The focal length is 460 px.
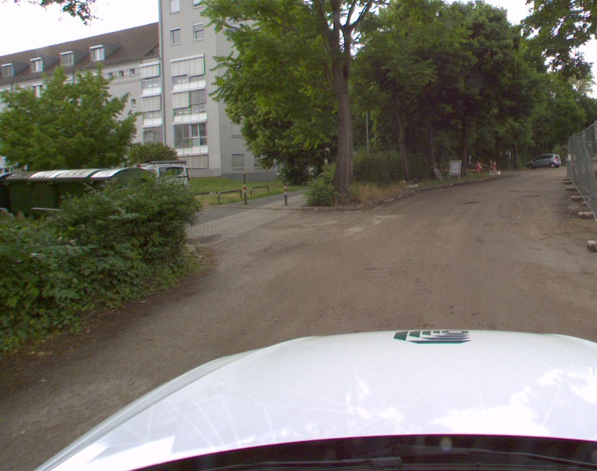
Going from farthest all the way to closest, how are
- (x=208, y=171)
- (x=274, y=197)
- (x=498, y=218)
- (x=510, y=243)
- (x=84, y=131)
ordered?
(x=208, y=171), (x=84, y=131), (x=274, y=197), (x=498, y=218), (x=510, y=243)

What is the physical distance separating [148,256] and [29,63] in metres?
66.8

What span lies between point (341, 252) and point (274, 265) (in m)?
1.17

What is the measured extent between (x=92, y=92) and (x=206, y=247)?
29633 millimetres

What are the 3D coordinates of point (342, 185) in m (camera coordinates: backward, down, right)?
(-14.74, -1.52, 1.43)

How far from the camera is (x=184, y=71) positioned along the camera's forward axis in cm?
4650

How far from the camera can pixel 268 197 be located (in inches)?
802

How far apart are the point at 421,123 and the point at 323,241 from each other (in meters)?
19.9

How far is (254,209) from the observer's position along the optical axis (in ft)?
51.9

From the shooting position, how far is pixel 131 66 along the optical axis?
1998 inches

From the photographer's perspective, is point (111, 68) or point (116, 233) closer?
point (116, 233)

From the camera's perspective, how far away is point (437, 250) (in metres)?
7.35

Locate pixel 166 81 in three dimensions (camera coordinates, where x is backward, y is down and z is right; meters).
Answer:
(-48.19, -14.99, -12.46)

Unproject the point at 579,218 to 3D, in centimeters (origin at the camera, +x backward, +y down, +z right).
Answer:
(-926, -25, 630)

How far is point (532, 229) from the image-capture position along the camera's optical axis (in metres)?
8.49

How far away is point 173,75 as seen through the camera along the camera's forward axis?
4745 centimetres

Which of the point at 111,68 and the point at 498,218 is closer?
the point at 498,218

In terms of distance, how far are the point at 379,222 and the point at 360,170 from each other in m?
6.69

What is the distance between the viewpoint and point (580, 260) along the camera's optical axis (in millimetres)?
5788

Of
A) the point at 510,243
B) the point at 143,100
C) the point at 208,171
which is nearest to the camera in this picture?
the point at 510,243

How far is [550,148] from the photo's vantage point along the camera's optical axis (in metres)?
57.8

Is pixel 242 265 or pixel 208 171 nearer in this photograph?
pixel 242 265

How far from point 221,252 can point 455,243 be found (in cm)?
408
